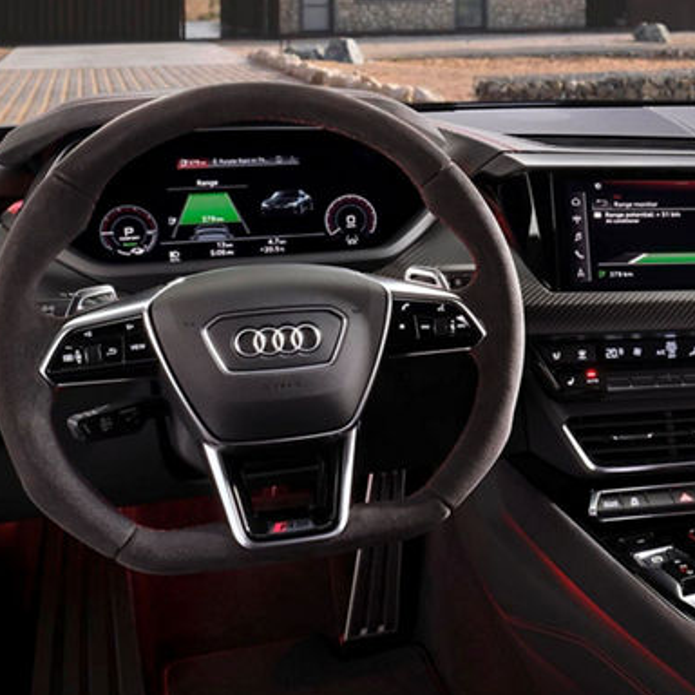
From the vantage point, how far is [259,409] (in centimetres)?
141

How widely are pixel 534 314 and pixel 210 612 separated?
107 centimetres

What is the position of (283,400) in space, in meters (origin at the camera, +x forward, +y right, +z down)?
(1.41, -0.07, 0.06)

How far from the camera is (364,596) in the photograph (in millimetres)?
2579

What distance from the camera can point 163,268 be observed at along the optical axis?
1917 mm

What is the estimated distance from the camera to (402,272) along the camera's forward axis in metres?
1.91

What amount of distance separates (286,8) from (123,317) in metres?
1.86

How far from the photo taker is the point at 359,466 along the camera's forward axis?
2.20 m

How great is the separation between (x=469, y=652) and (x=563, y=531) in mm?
478

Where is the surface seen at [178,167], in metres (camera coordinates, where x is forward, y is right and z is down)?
(1.93, -0.26, -0.28)

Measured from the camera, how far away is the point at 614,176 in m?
2.06

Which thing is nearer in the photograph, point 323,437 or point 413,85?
point 323,437

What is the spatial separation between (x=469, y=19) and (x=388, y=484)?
194 cm

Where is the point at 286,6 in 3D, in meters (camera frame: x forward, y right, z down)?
(3.06, -0.15, -0.86)

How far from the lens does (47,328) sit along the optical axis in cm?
141

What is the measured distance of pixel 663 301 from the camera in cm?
203

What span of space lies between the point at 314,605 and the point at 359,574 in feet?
0.51

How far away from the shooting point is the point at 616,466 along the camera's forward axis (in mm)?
2060

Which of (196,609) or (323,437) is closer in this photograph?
(323,437)

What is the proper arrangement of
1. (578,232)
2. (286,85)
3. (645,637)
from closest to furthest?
(286,85)
(645,637)
(578,232)

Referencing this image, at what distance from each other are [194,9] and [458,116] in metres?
1.04

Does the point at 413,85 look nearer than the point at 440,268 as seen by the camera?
No

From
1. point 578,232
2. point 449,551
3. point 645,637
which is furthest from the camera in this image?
point 449,551
